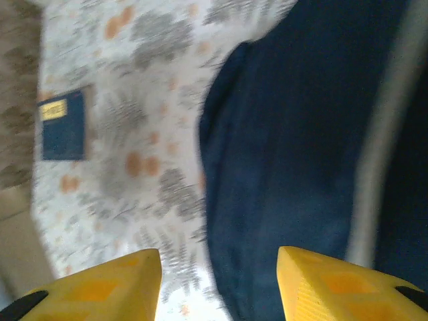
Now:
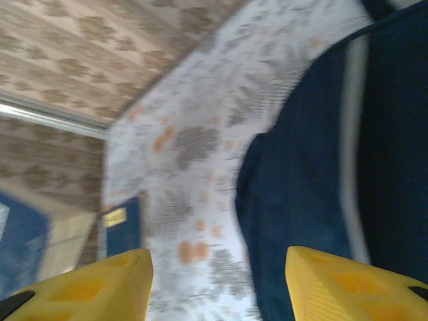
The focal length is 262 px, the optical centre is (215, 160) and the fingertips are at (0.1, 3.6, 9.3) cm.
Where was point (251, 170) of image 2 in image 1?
[228, 90]
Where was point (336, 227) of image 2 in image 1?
[335, 195]
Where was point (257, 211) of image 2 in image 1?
[226, 143]
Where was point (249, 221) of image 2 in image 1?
[214, 152]
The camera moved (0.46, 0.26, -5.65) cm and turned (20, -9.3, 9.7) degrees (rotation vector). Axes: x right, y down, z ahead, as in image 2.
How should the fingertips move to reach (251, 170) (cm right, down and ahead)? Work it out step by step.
In image 1: (228, 90)
Lens distortion: small
With the camera's turn undone = (228, 90) rotated by (-20, 9.3, -9.7) degrees = (266, 178)
Disparity in x = 266 - 251 = 15 px
Pixels from centre = 266 - 215 = 51 px
Depth = (focal length * move right - pixels from centre * move ahead) / disparity = (262 * 0.46 - 51 * (-5.65)) / 15 = (120.52 - (-288.15)) / 15 = 408.67 / 15 = 27.2 cm
Right of the camera = (x - centre x) * depth / focal length = (251 - 215) * 27.2 / 262 = 3.7 cm
Down from the camera = (y - centre y) * depth / focal length = (170 - 160) * 27.2 / 262 = 1.0 cm
From the fingertips = (right, down, depth) - fingertips = (3.7, 1.0, 27.2) - (0.1, 3.6, 9.3) = (3.6, -2.6, 17.9) cm
Is that point where the fingertips would close? no
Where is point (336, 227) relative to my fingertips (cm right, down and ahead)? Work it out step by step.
In image 1: (335, 195)
Lens distortion: small
With the camera's turn undone = (335, 195) rotated by (-20, 9.3, -9.7) degrees = (423, 275)
Disparity in x = 423 - 336 = 87 px
Pixels from centre = 423 - 215 = 208 px
Depth = (focal length * move right - pixels from centre * move ahead) / disparity = (262 * 0.46 - 208 * (-5.65)) / 87 = (120.52 - (-1175.2)) / 87 = 1295.72 / 87 = 14.9 cm
Right of the camera = (x - centre x) * depth / focal length = (336 - 215) * 14.9 / 262 = 6.9 cm
Down from the camera = (y - centre y) * depth / focal length = (227 - 160) * 14.9 / 262 = 3.8 cm
From the fingertips = (right, down, depth) - fingertips = (6.9, 3.8, 14.9) - (0.1, 3.6, 9.3) = (6.8, 0.2, 5.6) cm
Is that point where the fingertips would close? no
